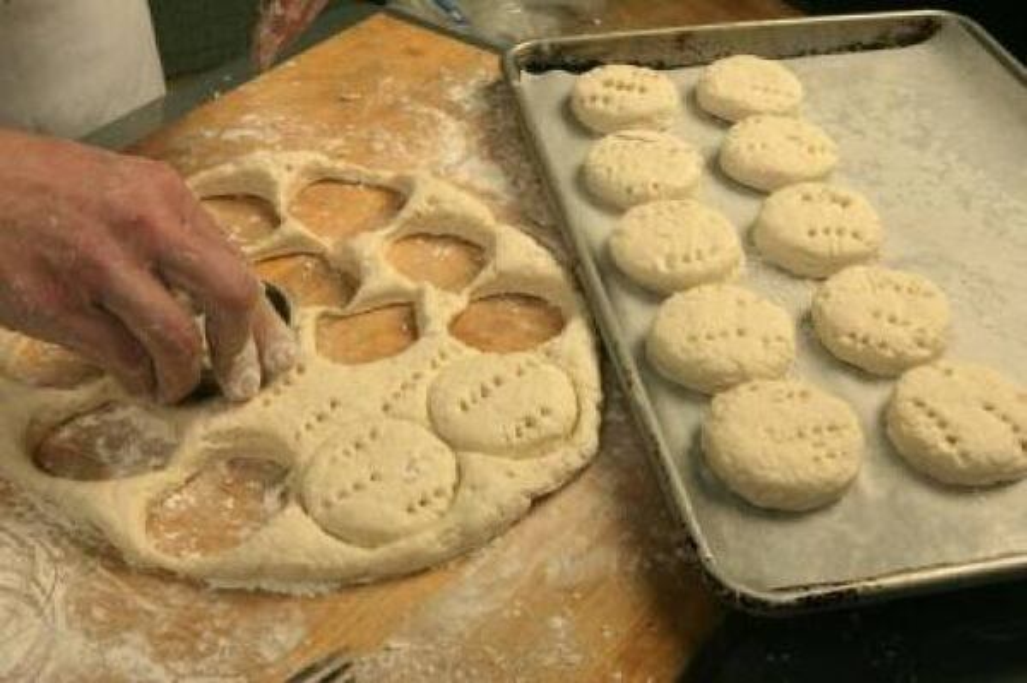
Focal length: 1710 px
<question>Hey, how wide's the round dough biscuit seen at column 379, row 481 in cm?</question>
<answer>About 7.0 centimetres across.</answer>
<question>distance from camera to the dimpled biscuit top seen at column 719, row 338 in cm?</question>
<answer>Close to 82.0 centimetres.</answer>
<question>Would a 5 centimetres slot accommodate the dimpled biscuit top seen at column 719, row 338 widthwise? Yes or no?</question>
<answer>No.</answer>
